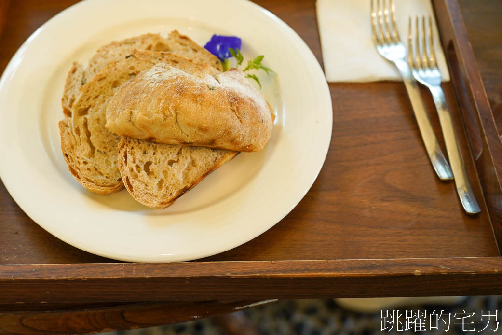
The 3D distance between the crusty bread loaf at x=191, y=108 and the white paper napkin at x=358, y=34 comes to 20 cm.
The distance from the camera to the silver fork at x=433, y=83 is 66 cm.
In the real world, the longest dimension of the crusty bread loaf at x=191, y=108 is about 12 cm.
